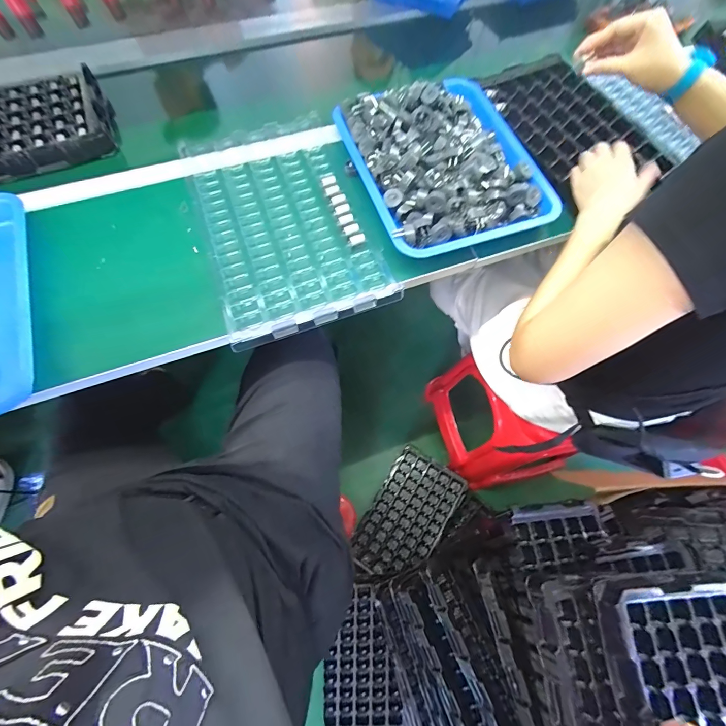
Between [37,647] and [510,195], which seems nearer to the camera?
[37,647]

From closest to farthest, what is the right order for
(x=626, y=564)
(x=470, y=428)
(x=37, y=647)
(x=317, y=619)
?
(x=37, y=647)
(x=317, y=619)
(x=626, y=564)
(x=470, y=428)

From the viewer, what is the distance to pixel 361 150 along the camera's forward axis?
0.53 m

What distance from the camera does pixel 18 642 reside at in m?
0.21

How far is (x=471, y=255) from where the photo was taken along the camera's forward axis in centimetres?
49.8

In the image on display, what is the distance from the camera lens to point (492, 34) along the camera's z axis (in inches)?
33.51

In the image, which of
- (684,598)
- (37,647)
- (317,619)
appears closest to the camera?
(37,647)

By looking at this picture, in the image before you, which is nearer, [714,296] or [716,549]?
[714,296]

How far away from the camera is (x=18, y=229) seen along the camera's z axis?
19.73 inches

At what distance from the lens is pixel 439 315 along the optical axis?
3.818 feet

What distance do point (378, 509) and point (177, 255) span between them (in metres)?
0.84

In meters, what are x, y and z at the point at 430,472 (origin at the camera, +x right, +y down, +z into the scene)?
(0.204, 0.331, 1.042)

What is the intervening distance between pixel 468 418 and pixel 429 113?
0.92m

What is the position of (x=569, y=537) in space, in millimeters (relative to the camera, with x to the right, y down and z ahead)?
(351, 297, 587)

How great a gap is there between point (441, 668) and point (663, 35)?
1.12 meters

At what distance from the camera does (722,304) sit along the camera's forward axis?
263 millimetres

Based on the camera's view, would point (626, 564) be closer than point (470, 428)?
Yes

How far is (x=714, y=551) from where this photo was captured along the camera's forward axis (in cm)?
59.7

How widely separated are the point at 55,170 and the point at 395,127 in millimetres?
538

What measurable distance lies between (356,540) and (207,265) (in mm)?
848

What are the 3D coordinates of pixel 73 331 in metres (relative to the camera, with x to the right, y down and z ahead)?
(-0.394, -0.043, 0.470)

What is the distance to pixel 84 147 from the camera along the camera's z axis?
559 millimetres

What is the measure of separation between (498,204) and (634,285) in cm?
26.3
